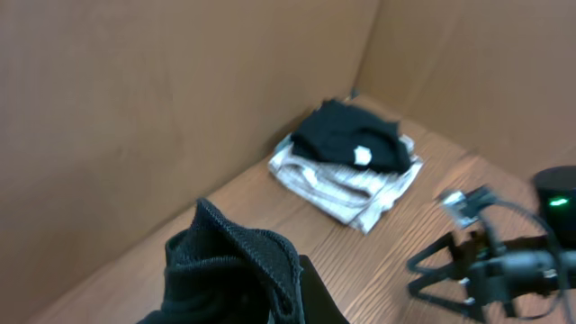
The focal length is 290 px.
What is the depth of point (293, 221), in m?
0.646
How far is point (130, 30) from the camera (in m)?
0.330
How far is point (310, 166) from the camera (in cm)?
65.4
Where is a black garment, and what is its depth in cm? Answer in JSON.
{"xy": [340, 127], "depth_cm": 65.4}
